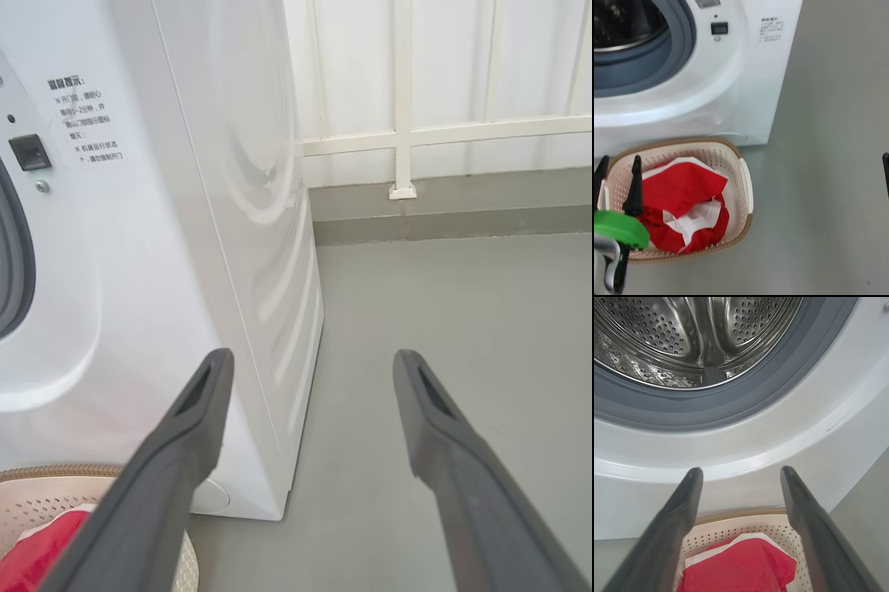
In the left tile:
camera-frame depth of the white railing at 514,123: 93.9 centimetres
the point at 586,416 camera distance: 54.7 centimetres
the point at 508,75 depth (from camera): 93.4 centimetres
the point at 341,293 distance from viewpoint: 87.9 centimetres
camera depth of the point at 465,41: 90.5 centimetres
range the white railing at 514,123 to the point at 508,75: 11.4 centimetres
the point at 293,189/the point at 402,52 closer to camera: The point at 293,189
